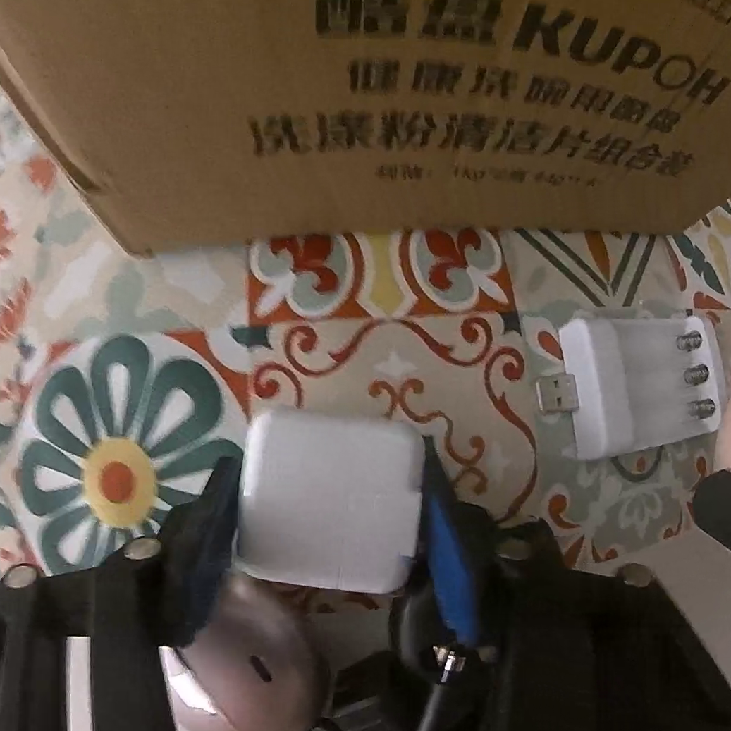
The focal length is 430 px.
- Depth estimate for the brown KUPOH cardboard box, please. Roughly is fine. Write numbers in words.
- Sixty-five millimetres.
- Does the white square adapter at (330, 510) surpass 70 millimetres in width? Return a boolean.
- False
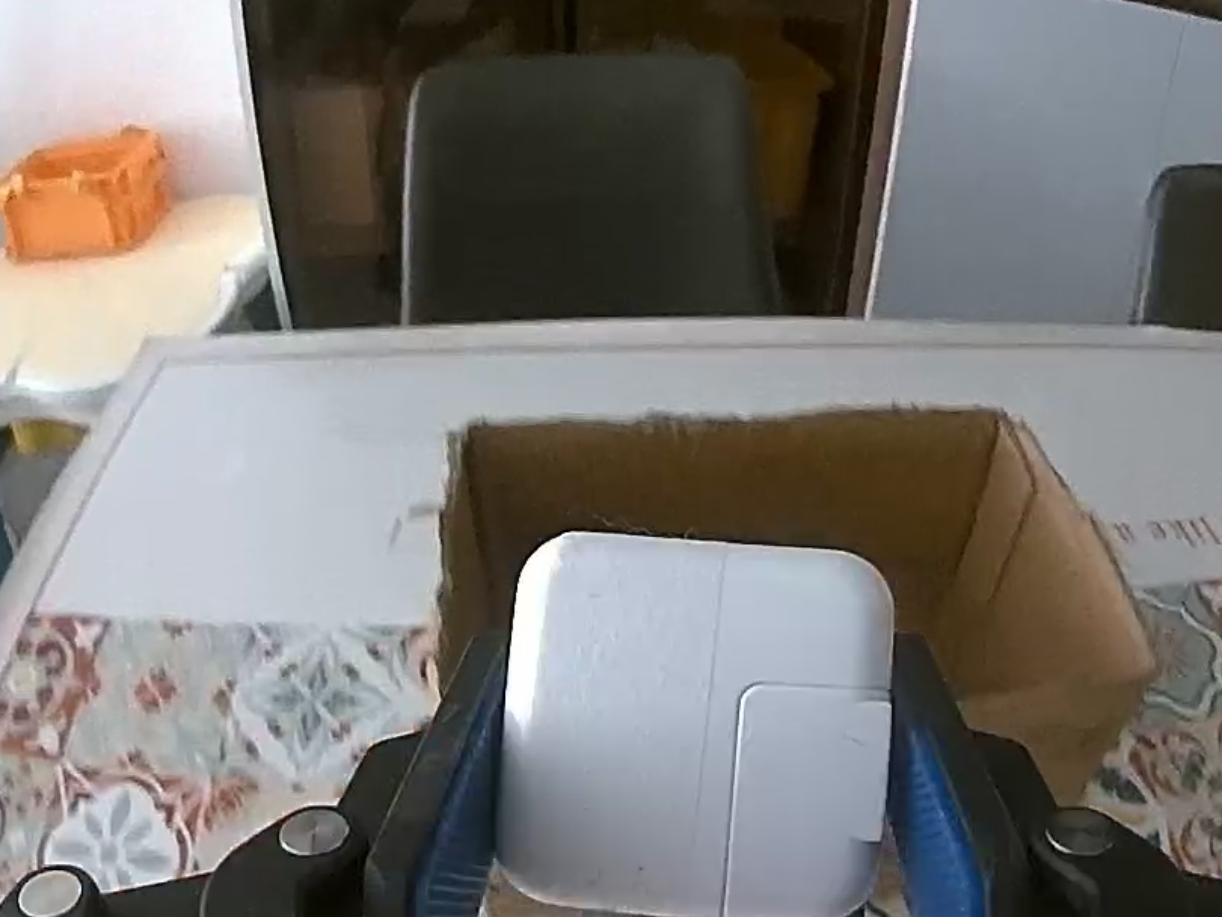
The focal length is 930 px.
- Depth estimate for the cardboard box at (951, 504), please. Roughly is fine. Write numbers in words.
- Three hundred ninety-four millimetres.
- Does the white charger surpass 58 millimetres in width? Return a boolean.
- False
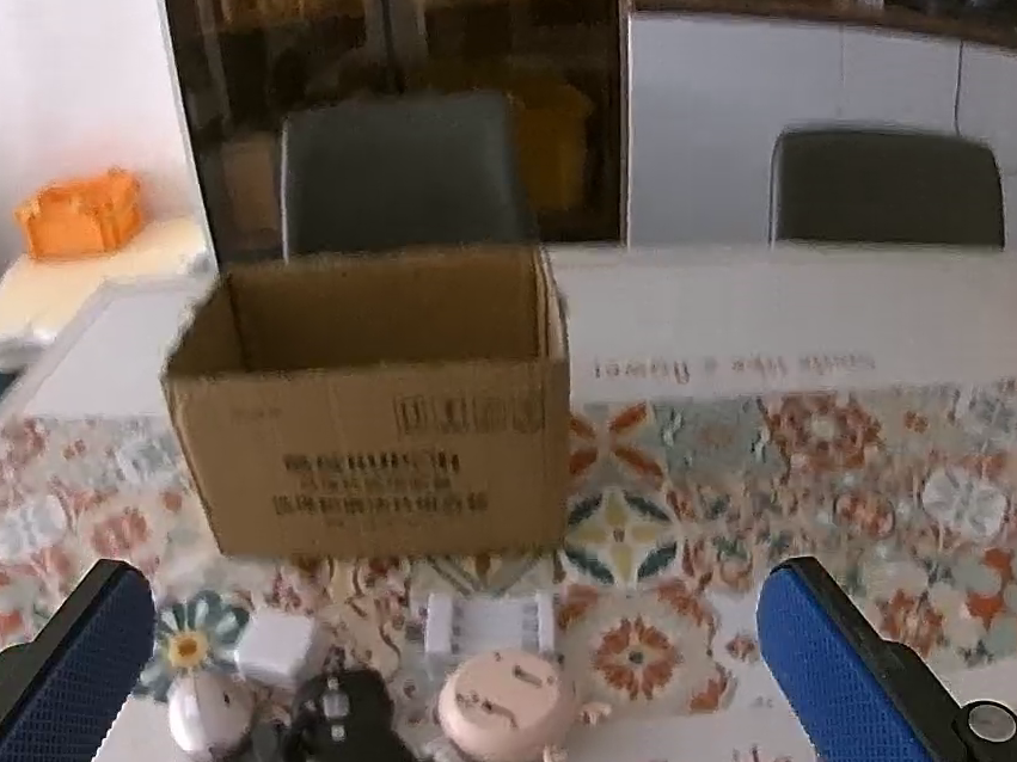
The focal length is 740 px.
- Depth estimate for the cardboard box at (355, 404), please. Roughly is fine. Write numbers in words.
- Three hundred ninety-six millimetres.
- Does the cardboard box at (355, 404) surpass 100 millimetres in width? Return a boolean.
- True
